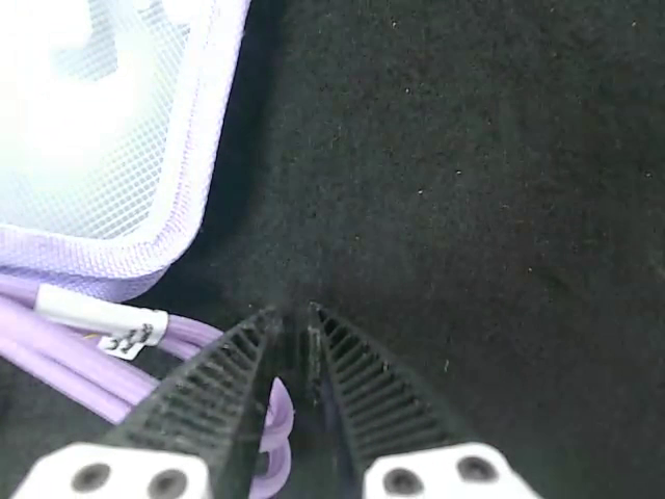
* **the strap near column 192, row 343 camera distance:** 130 millimetres
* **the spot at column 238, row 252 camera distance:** 143 millimetres
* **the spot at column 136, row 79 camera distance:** 143 millimetres
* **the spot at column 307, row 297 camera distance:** 143 millimetres
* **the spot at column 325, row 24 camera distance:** 146 millimetres
